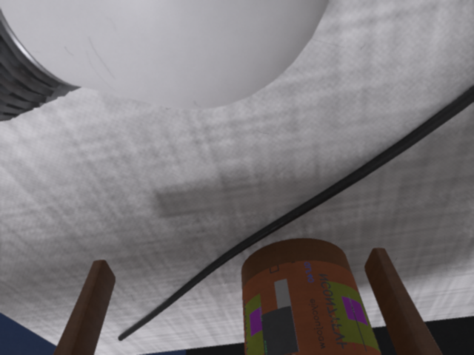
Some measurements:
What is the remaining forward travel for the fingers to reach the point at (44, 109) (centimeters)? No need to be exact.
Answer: 3 centimeters
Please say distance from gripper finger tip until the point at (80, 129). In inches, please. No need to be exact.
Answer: 3 inches
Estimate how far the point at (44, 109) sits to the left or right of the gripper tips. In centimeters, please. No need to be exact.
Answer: Left: 7 centimeters
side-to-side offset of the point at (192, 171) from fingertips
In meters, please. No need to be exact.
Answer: Left: 0.02 meters
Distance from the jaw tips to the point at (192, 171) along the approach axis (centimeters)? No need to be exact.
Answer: 3 centimeters
